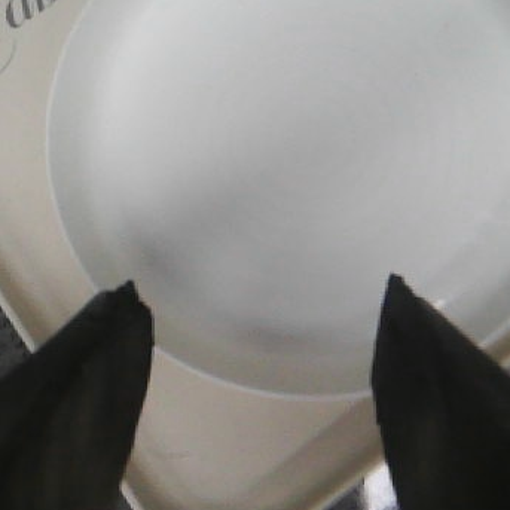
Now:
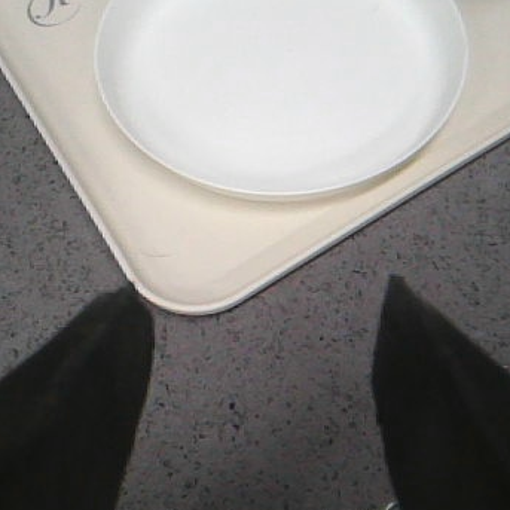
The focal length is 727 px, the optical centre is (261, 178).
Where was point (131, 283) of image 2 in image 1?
[142, 502]
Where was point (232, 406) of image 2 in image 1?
out of view
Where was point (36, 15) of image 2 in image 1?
out of view
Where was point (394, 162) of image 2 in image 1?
[485, 318]
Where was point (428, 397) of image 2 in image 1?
on the gripper
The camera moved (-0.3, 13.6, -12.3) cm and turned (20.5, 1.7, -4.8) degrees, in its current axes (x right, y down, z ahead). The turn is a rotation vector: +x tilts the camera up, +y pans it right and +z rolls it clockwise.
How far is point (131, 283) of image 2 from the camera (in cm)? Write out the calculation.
In image 1: (142, 502)
Lens distortion: small
Corrected for the turn = (142, 502) rotated by (-20.5, -1.7, 4.8) degrees = (36, 879)
Disparity in y = 879 − 283 = 596 px
Pixels from centre = 879 − 178 = 701 px
Depth = (focal length × move down − pixels from centre × move ahead) / disparity = (727 × 13.6 − 701 × (-12.3)) / 596 = (9887.2 − (-8622.3)) / 596 = 18509.5 / 596 = 31.1 cm
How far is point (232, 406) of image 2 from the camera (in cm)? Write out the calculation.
In image 1: out of view, so can't triangulate
Estimated depth ≈ 28.1 cm
